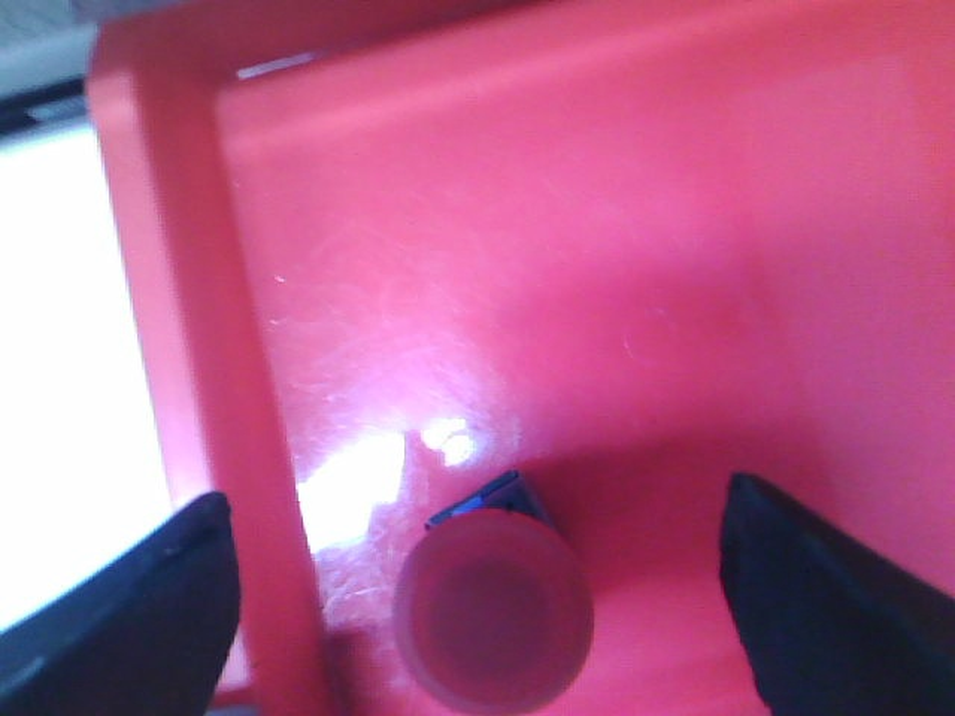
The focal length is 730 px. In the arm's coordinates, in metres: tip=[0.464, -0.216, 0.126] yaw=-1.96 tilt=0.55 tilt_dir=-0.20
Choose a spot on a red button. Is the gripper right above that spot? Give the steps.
Red button: pixel (494, 613)
Spot straight below the gripper: (499, 531)
Gap right in the picture: about -0.002 m
Gap up in the picture: about -0.015 m
Picture right, in the arm's axes = (cos(yaw), sin(yaw)) = (cos(-1.96), sin(-1.96)) = (-0.379, -0.925)
Picture up, in the arm's axes = (-sin(yaw), cos(yaw)) = (0.925, -0.379)
Move = gap right * picture right + gap up * picture up = -0.002 * (-0.379, -0.925) + (-0.015) * (0.925, -0.379) = (-0.013, 0.008) m
New position = tip + move = (0.464, -0.216) + (-0.013, 0.008) = (0.451, -0.208) m
Distance to move = sqrt((-0.013)^2 + 0.008^2) = 0.015 m
Lined up (within 0.02 m)? 0.015 < 0.02, so yes
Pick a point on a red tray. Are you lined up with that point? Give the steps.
Red tray: pixel (597, 270)
Spot straight below the gripper: (499, 531)
Gap right in the picture: about 0.025 m
Gap up in the picture: about 0.069 m
Picture right, in the arm's axes = (cos(yaw), sin(yaw)) = (cos(-1.96), sin(-1.96)) = (-0.379, -0.925)
Picture up, in the arm's axes = (-sin(yaw), cos(yaw)) = (0.925, -0.379)
Move = gap right * picture right + gap up * picture up = 0.025 * (-0.379, -0.925) + 0.069 * (0.925, -0.379) = (0.054, -0.049) m
New position = tip + move = (0.464, -0.216) + (0.054, -0.049) = (0.518, -0.265) m
Distance to move = sqrt(0.054^2 + (-0.049)^2) = 0.073 m
Lined up (within 0.02 m)? 0.073 >= 0.02, so no
